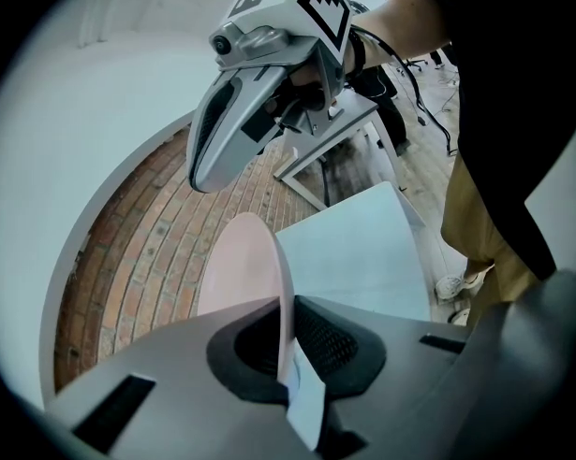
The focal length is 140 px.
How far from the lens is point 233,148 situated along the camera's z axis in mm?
85

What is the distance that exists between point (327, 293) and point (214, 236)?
52.6 centimetres

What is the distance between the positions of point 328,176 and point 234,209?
1.595 meters

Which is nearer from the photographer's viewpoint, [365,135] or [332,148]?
[365,135]

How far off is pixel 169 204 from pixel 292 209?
0.808m

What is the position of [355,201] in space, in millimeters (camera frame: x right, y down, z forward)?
(216, -92, 425)

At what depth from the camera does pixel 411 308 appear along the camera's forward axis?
207mm

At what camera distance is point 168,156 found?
1.766ft

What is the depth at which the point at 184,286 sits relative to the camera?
452 millimetres

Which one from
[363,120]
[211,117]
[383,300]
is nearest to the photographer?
[211,117]

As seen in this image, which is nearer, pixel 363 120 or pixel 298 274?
pixel 298 274

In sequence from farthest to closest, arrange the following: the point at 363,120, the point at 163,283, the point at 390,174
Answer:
the point at 390,174 > the point at 363,120 > the point at 163,283

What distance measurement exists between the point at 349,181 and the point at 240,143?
5.741 ft

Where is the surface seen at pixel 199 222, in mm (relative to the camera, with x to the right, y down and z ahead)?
(-397, -35, 577)

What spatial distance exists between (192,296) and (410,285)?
0.673 metres

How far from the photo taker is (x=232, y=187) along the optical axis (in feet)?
2.533

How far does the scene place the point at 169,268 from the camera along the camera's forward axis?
43.4cm

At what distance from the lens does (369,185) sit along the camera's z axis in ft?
4.383

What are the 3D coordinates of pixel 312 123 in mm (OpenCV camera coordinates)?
(25, -110, 126)

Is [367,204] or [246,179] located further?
[246,179]

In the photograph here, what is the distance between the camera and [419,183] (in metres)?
0.914

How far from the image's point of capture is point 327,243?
44.5cm

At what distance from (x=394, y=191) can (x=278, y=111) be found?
398 mm
